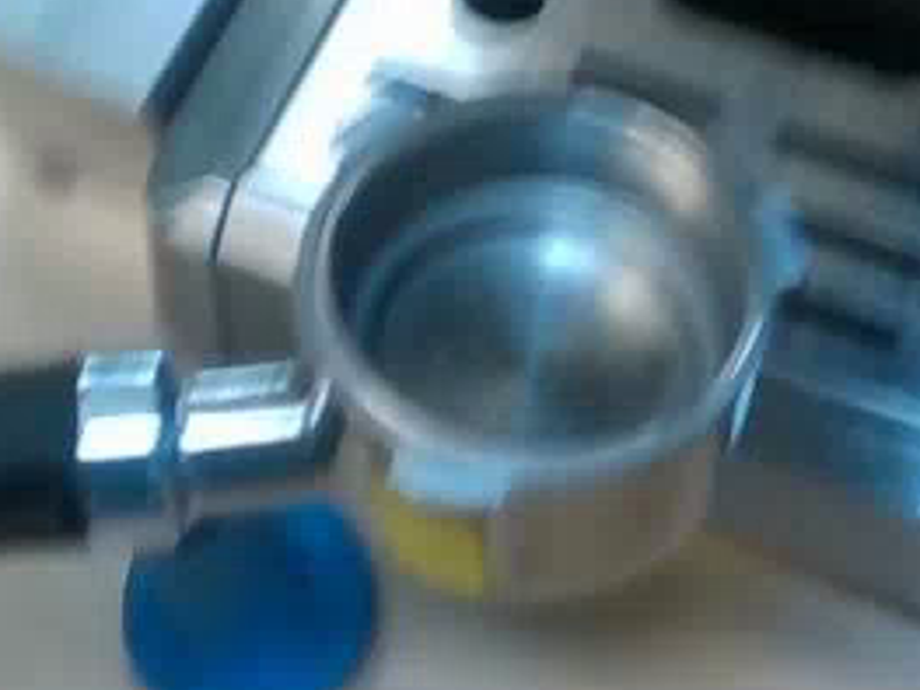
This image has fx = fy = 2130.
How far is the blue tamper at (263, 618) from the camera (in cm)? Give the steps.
Actual size ≈ 5.1 cm
Edge pixels: (124, 649), (376, 593)
Apparent size = sqrt((376 - 124)^2 + (649 - 593)^2) = 258 px
Distance from the camera = focal length * actual size / apparent size = 2130 * 5.1 / 258 = 42.1 cm
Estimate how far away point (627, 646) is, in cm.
42.1
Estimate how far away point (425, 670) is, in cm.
42.3
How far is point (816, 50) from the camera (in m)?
0.408
